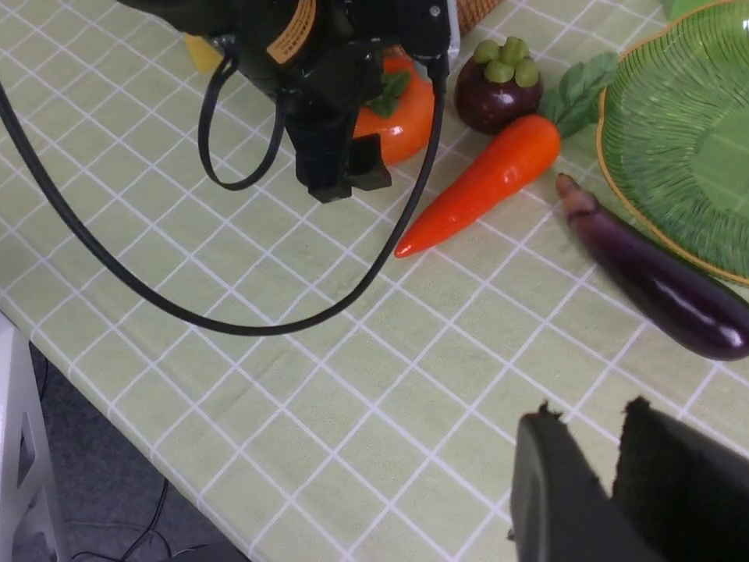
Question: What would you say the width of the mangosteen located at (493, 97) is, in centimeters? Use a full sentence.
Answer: A gripper closing on the mangosteen located at (493, 97) needs an opening of about 6.4 cm.

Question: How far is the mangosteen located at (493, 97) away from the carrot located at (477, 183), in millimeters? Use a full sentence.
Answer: distance from the mangosteen located at (493, 97) to the carrot located at (477, 183) is roughly 70 mm

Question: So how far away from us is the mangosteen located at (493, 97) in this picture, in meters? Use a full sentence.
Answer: Looking through the camera, the mangosteen located at (493, 97) is about 0.516 m away.

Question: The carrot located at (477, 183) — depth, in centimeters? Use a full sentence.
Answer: The depth of the carrot located at (477, 183) is 49.8 cm.

